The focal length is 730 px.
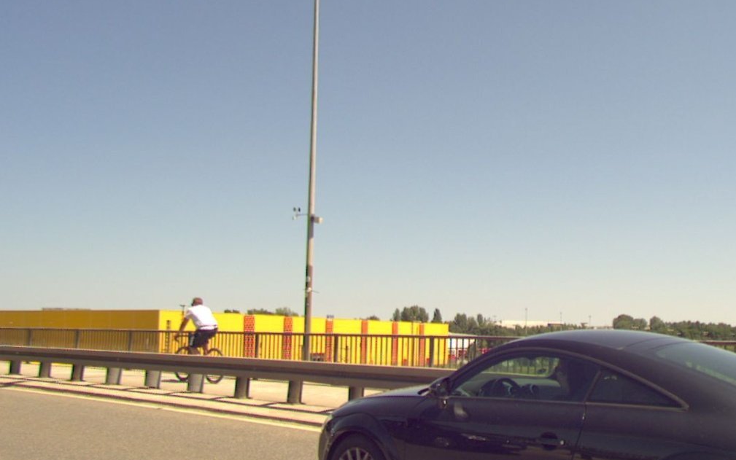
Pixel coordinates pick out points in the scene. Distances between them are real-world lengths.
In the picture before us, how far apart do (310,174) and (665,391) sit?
41.9ft

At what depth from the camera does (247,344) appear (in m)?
16.4

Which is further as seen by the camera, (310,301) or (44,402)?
(310,301)

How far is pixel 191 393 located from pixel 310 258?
405cm

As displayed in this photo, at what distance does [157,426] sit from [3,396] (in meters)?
3.43

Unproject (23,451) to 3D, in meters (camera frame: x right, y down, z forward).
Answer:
(-3.67, 2.35, 8.35)

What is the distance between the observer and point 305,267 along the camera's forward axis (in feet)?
51.7

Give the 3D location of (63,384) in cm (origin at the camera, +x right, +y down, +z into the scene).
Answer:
(-602, 307, 1551)

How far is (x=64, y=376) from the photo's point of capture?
18043 mm

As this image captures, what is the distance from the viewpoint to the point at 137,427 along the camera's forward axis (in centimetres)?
991

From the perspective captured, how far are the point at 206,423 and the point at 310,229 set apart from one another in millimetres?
6410

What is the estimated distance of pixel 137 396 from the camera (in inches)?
519

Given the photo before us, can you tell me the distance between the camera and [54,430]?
390 inches

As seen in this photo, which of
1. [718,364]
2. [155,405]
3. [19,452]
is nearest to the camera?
[718,364]

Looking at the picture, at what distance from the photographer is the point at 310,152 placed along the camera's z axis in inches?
634

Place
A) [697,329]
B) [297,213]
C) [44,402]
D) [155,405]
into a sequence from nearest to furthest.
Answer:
[697,329], [155,405], [44,402], [297,213]

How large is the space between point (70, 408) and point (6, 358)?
3.87ft

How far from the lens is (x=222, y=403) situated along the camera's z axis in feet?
38.4

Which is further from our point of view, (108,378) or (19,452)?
(108,378)

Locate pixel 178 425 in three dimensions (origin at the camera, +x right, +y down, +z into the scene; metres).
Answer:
(-2.51, 2.57, 10.11)

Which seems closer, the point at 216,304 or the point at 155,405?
the point at 155,405

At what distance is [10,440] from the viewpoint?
9.20 m

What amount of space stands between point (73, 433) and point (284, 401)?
10.7 ft
